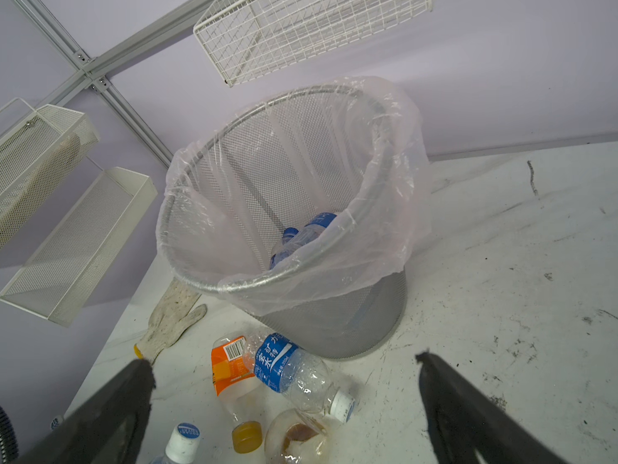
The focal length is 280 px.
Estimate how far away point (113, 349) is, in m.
0.64
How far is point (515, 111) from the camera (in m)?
0.47
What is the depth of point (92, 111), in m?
0.70
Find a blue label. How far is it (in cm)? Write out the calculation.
Pixel: (276, 350)
Endpoints: (256, 354), (285, 365)
Size in pixels = sqrt((285 - 256)**2 + (365 - 354)**2) = 31 px
True size ~ 4.3 cm
Distance from the camera = focal length * true size / size in pixels = 280 * 4.3 / 31 = 38.8 cm
